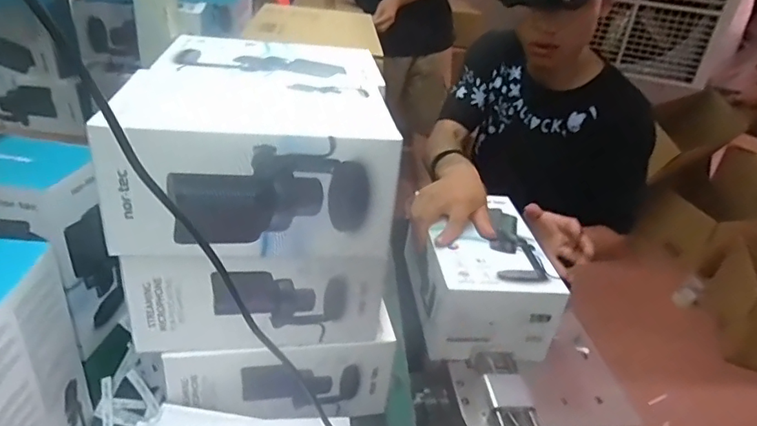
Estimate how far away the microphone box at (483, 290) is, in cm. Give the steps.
Opposite edges: (488, 196), (488, 351)
Real size: about 21.7 cm
Size in pixels = 351 - 196 = 155 px
Focal length: about 510 px
Depth = focal length * real size / size in pixels = 510 * 21.7 / 155 = 71.4 cm
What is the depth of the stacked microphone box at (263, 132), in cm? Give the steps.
Opposite edges: (88, 144), (403, 144)
Real size: about 32.0 cm
Size in pixels = 403 - 88 = 315 px
Depth = focal length * real size / size in pixels = 510 * 32.0 / 315 = 51.8 cm
